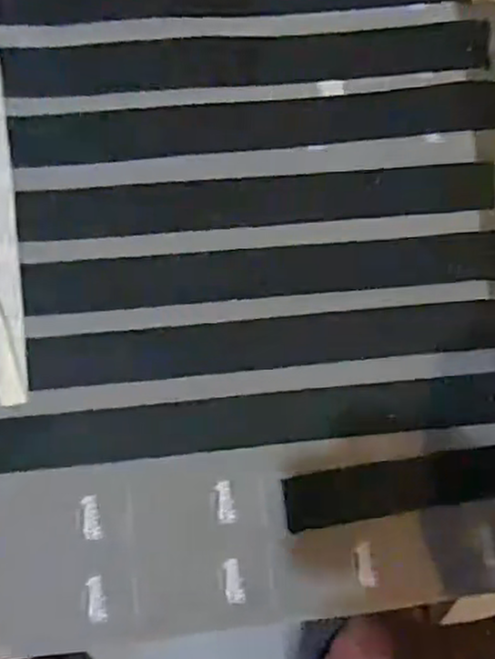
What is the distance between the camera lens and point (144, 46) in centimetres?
37.5

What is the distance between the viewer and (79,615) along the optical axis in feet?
1.045

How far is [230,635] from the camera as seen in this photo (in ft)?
2.158

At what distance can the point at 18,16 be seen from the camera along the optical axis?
0.362 metres

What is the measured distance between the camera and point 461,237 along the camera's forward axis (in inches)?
14.80

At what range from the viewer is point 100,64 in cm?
37.2

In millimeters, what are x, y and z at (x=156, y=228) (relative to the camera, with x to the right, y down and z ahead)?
(-46, -51, 369)

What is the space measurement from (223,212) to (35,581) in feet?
0.658

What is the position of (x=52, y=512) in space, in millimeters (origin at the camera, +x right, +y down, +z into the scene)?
(-89, 84, 328)

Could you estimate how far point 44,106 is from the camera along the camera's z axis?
0.364 m

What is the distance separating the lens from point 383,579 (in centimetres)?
33.3

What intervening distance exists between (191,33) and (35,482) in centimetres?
23.7

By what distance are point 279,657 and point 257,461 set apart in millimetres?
396

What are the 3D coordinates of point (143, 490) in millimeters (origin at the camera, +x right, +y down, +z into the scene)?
(-48, 75, 331)

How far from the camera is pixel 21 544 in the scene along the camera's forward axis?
1.066 feet
